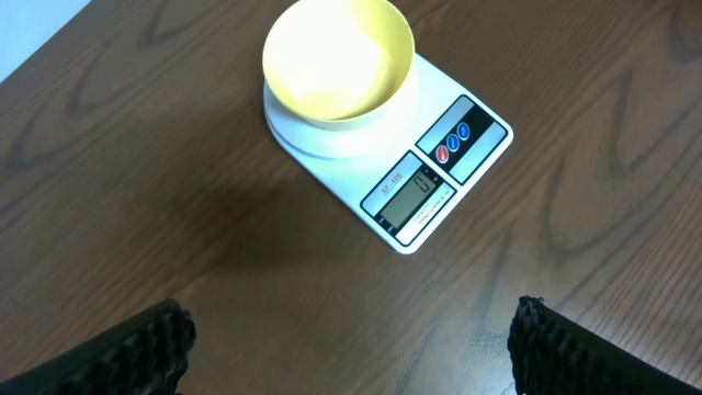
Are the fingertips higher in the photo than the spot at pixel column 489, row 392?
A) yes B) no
A
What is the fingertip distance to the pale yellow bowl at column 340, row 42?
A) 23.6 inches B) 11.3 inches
B
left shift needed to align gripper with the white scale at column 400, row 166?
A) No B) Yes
A
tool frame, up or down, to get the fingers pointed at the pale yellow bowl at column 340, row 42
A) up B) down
A
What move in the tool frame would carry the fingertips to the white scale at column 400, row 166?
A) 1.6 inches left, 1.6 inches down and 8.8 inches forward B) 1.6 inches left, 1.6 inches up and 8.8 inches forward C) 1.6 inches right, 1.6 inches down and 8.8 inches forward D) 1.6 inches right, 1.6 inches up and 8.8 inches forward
C
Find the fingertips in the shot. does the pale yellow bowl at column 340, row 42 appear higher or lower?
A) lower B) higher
B
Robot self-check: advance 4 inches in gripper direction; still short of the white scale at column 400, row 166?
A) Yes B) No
A
